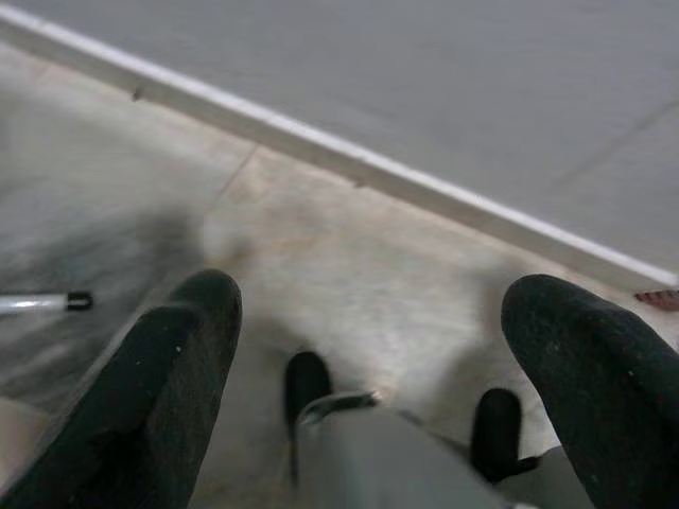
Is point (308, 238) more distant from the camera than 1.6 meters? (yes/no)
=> no
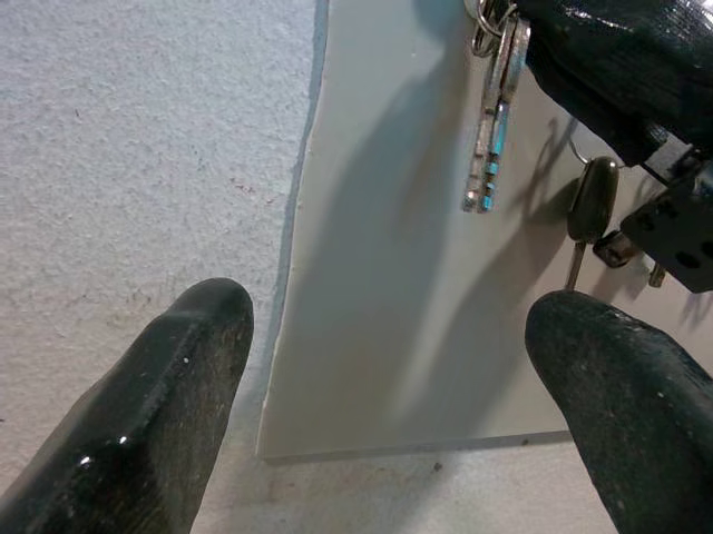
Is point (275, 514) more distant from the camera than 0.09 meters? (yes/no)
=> yes
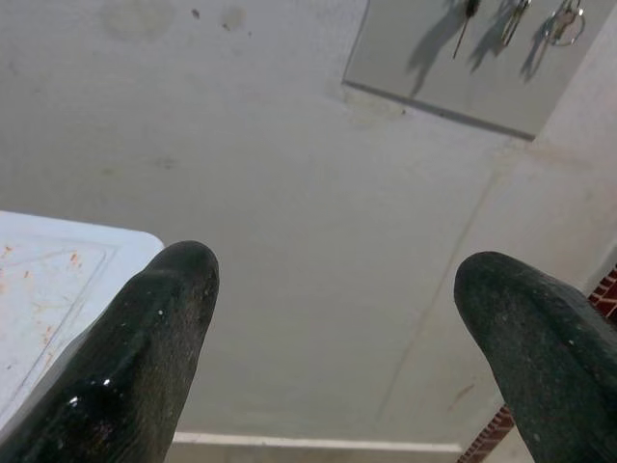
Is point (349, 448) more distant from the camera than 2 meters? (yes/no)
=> no
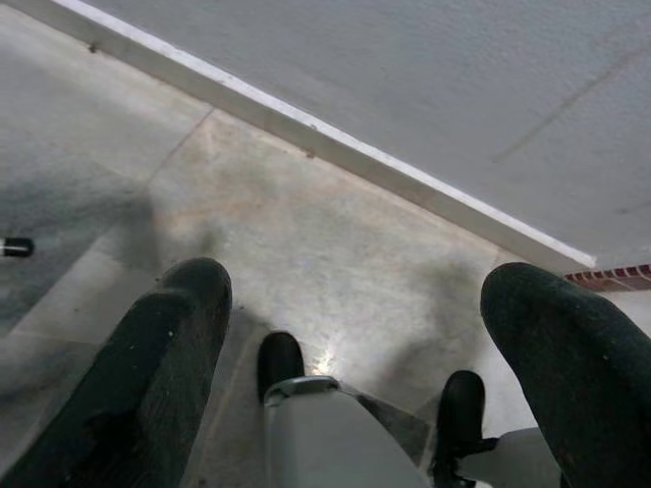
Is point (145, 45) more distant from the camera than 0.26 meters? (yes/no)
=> yes
